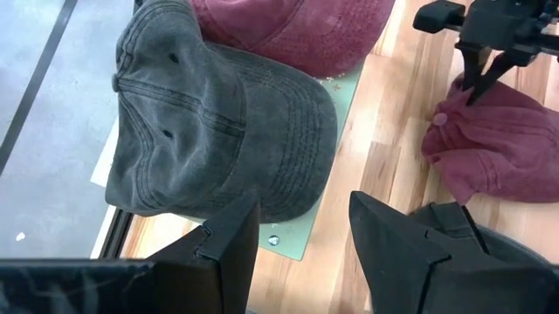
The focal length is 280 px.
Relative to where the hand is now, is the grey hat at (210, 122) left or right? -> left
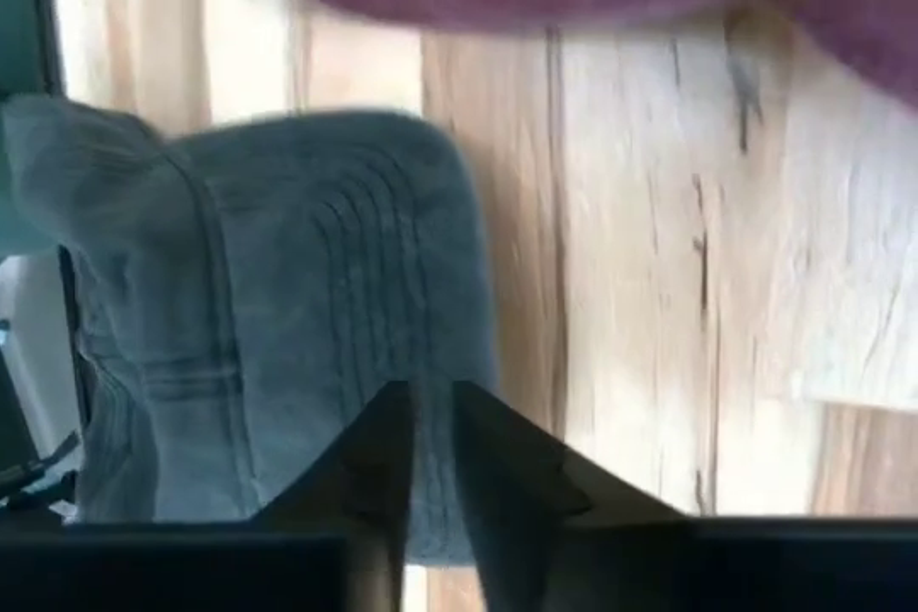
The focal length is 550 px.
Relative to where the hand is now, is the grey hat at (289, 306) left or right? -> left
